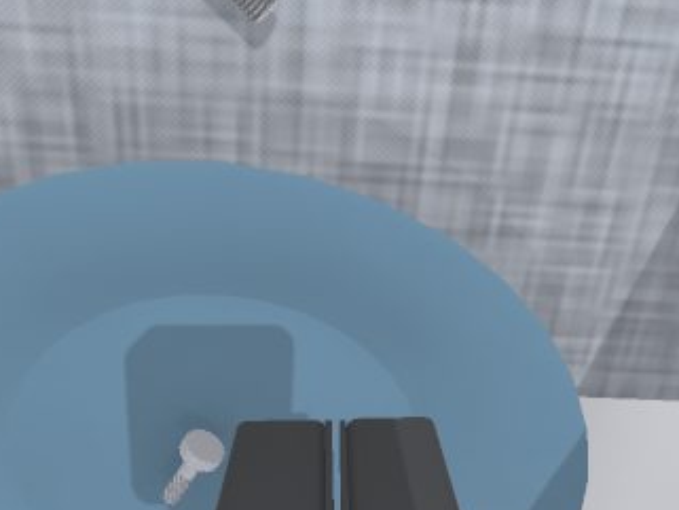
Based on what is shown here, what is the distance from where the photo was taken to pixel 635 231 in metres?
0.221

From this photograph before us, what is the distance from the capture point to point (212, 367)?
237 millimetres

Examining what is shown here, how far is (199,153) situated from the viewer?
0.209 m

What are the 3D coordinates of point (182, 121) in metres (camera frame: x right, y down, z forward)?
(-0.036, -0.031, 0.205)

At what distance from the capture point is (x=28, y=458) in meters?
0.252

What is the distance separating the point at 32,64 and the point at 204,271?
0.200ft

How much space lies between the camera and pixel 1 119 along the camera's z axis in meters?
0.204

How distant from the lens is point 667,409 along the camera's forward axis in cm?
25.3

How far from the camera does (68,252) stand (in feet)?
0.681

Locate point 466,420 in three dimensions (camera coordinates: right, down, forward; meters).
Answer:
(0.035, 0.045, 0.240)

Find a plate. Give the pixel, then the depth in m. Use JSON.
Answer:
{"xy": [142, 337], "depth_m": 0.231}

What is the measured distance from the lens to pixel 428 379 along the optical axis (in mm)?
235
